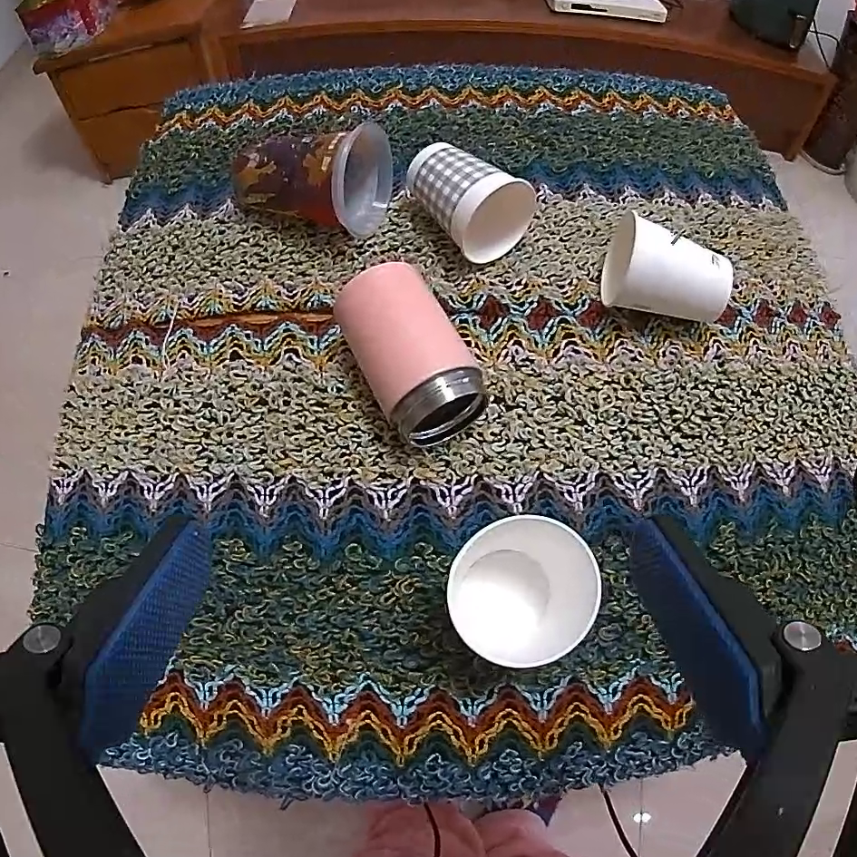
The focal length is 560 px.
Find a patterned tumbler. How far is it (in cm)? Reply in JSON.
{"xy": [316, 177], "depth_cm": 38.4}
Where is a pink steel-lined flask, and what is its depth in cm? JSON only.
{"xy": [411, 352], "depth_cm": 32.0}
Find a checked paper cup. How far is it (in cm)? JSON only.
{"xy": [471, 202], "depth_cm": 37.2}
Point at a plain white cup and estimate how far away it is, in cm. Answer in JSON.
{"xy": [666, 277], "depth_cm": 35.1}
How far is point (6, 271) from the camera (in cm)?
128.3
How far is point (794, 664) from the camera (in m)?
0.061
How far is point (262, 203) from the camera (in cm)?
42.4
